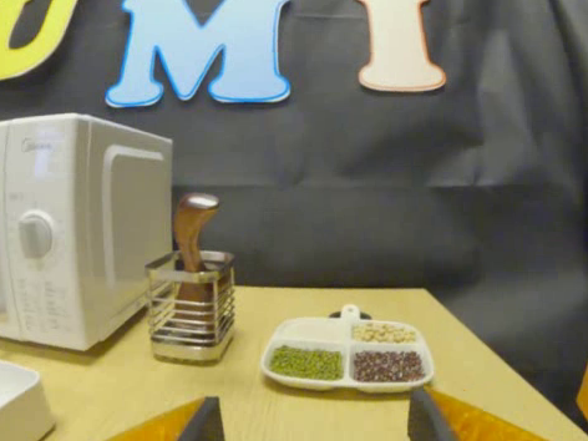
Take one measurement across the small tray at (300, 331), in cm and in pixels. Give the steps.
Actual size ≈ 17.4 cm
Edges: (267, 344), (429, 351)
Apparent size = √((429 − 267)² + (351 − 344)²) = 162 px
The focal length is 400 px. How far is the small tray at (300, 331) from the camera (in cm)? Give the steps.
Distance from the camera = focal length × actual size / apparent size = 400 × 17.4 / 162 = 43.0 cm
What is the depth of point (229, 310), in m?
0.445
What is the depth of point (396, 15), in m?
0.696
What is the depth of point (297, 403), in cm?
31.3
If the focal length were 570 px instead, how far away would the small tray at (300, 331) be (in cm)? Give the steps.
Distance from the camera = focal length × actual size / apparent size = 570 × 17.4 / 162 = 61.2 cm
